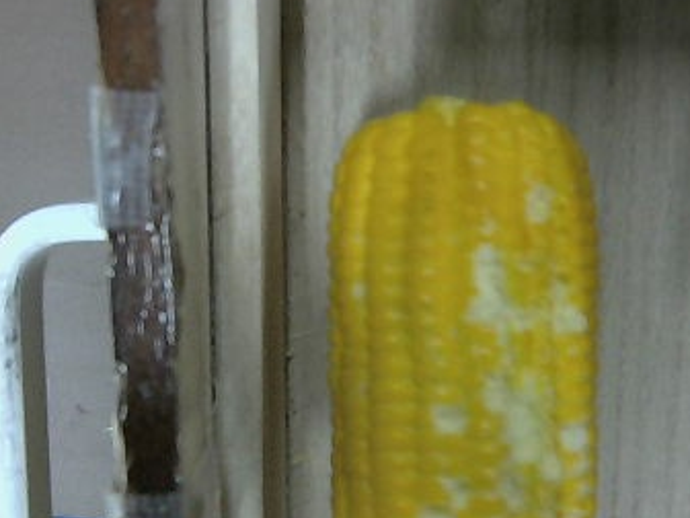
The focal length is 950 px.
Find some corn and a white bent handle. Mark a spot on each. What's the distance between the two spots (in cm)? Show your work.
Corn: at (463, 235), depth ≈ 17.0 cm
White bent handle: at (11, 286), depth ≈ 17.8 cm
Offset across the image ≈ 8.4 cm
Depth offset = 17.8 - 17.0 = 0.8 cm
Straight-line distance = sqrt(offset across the image^2 + depth offset^2) = sqrt(8.4^2 + 0.8^2) = 8.4 cm
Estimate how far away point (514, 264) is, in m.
0.170
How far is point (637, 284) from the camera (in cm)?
21.5
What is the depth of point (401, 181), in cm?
17.6
